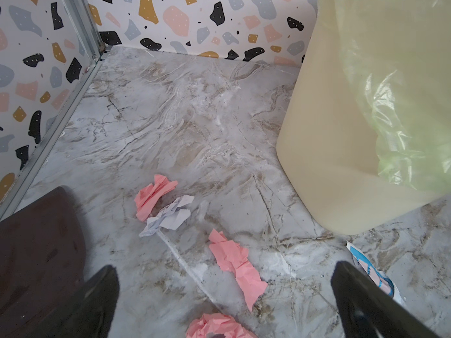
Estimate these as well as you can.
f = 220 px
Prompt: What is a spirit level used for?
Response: It is used to check whether a surface is level or upright.

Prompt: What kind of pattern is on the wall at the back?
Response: Multicoloured terrazzo-like speckles

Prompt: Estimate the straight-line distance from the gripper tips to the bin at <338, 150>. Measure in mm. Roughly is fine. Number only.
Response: 179

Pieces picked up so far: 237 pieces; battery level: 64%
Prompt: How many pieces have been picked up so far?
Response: 237 pieces

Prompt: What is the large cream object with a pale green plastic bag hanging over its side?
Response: It is a bin with a liner bag in it.

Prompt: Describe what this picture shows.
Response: Crumpled pink and white scraps lie on a marbled surface beside a cream bin with a green liner, with dark gripper fingers at the bottom edge.

